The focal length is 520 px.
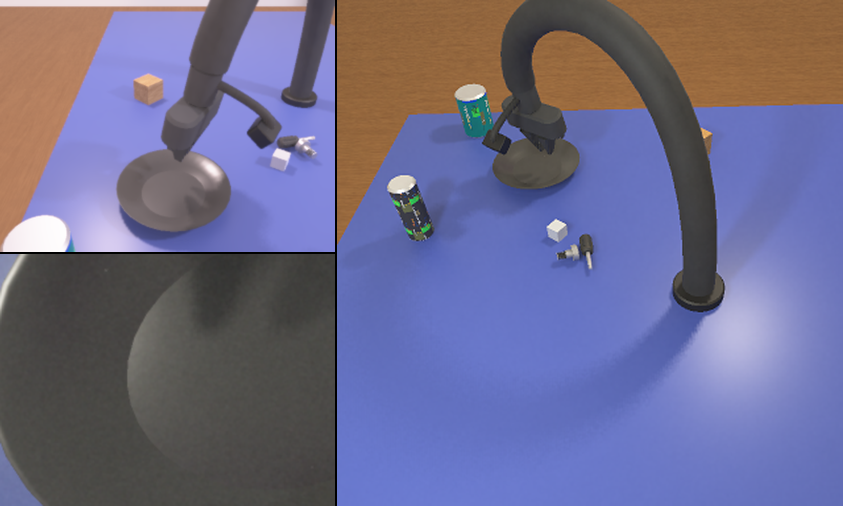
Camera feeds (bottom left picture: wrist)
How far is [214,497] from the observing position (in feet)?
0.721

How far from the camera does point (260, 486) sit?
8.61 inches

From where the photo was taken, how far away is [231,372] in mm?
183

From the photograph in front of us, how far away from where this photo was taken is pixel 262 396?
189mm

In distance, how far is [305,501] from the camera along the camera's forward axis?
22.0cm

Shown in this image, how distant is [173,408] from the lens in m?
0.194

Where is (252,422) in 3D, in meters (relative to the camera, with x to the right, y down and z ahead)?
(0.032, 0.016, 0.197)

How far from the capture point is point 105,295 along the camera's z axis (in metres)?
0.158

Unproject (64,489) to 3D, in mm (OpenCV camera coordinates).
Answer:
(-39, 41, 198)

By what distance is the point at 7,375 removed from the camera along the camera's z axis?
0.163 meters

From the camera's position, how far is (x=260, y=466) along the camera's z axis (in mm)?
211
